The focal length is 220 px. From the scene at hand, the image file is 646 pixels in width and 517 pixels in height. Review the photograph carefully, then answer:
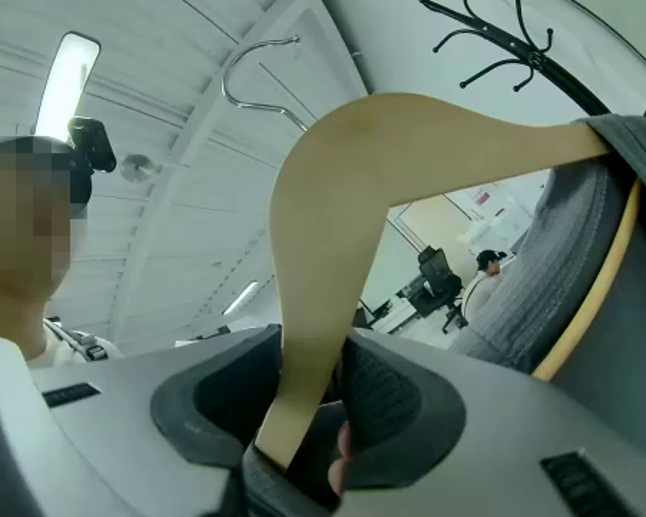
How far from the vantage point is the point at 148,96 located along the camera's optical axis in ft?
2.74

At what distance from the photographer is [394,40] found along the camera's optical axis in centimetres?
96.2

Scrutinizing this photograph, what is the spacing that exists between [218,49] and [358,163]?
1608 mm

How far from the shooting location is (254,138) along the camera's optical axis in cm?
170.2

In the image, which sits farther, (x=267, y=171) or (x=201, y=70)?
(x=267, y=171)

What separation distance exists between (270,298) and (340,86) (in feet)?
14.16

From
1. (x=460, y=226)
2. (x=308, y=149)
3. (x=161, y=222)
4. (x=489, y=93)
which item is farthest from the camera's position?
(x=460, y=226)

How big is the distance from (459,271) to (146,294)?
16.343 feet

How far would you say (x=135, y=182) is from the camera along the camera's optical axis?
0.92m

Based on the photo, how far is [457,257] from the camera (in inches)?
145.75

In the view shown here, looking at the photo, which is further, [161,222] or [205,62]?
[161,222]

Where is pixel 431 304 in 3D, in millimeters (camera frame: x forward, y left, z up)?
(2879, -1493, -661)

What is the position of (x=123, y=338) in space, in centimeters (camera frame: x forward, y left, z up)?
(271.4, 316.7, -145.7)

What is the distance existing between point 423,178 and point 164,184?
180.4cm

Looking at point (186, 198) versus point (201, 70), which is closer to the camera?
point (201, 70)

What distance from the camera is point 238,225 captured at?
2.67 metres

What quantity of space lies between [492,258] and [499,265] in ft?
0.30

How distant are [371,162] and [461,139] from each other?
4.3cm

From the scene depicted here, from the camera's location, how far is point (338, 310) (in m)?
0.09

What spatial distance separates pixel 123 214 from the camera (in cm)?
133.7

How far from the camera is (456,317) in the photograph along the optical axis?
2691 mm

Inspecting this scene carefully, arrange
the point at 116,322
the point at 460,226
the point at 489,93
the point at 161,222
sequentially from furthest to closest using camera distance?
the point at 460,226 > the point at 116,322 > the point at 161,222 > the point at 489,93

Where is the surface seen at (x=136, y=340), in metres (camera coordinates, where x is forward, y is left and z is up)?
(2.973, 3.131, -1.546)
